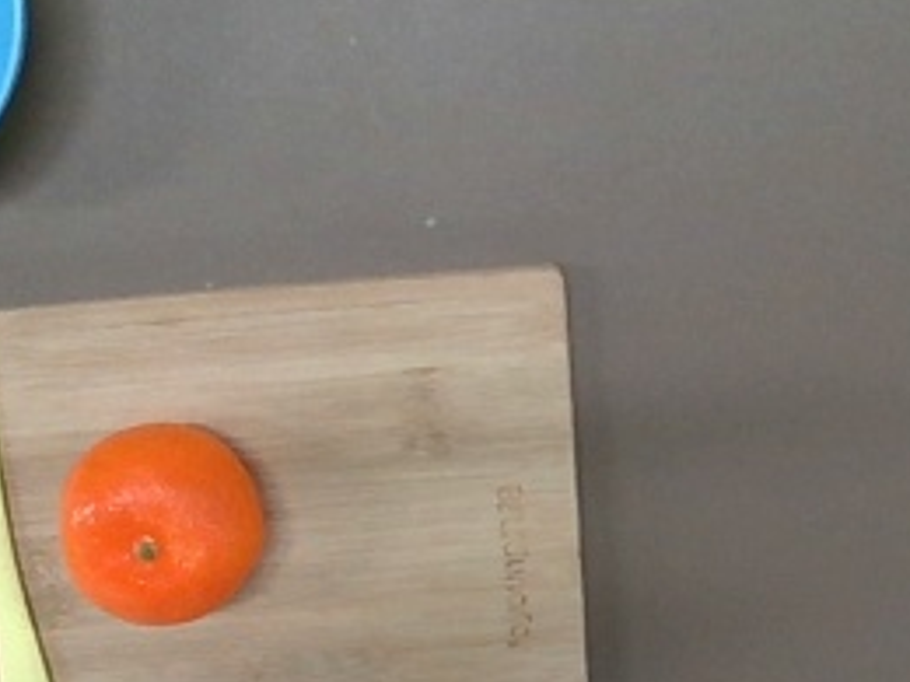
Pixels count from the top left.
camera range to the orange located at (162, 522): 48 centimetres
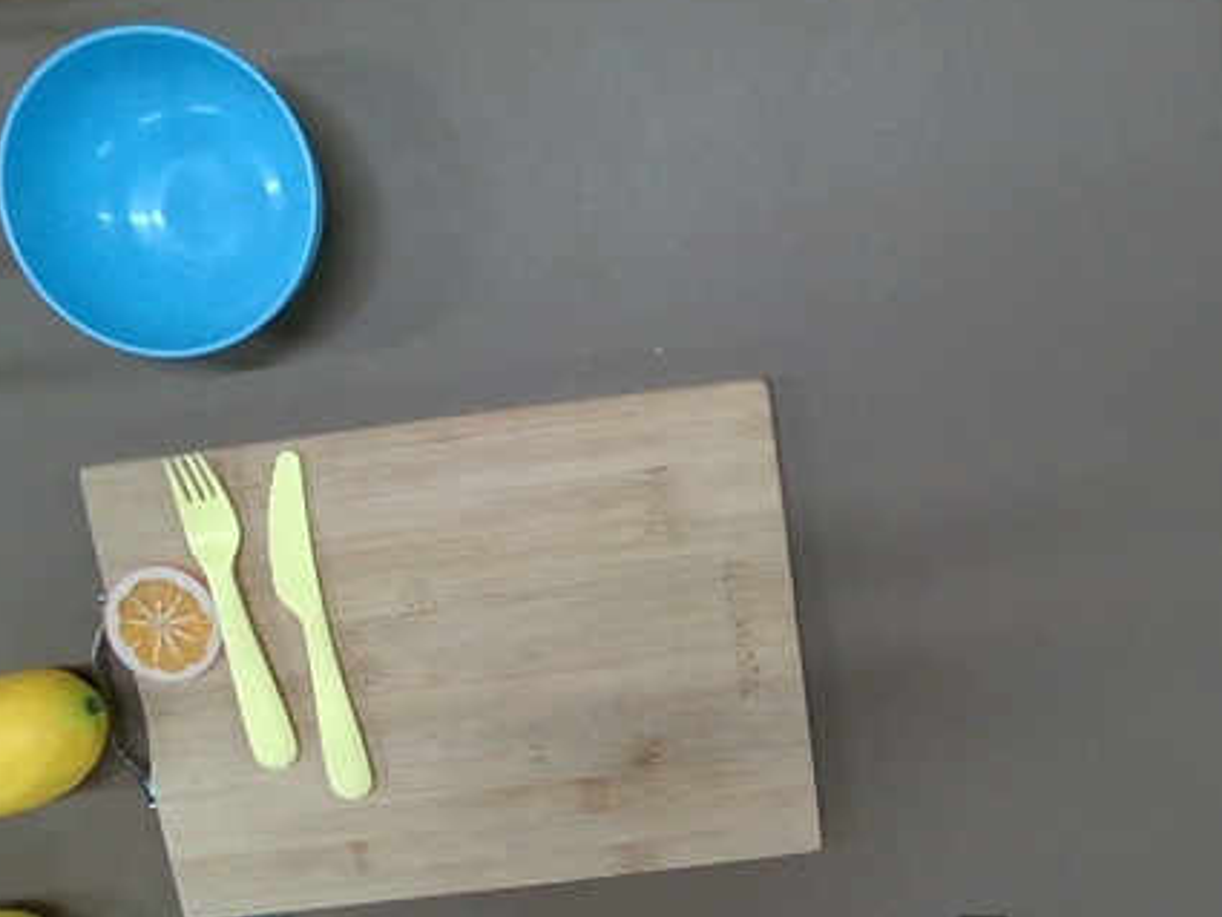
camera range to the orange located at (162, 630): 54 centimetres
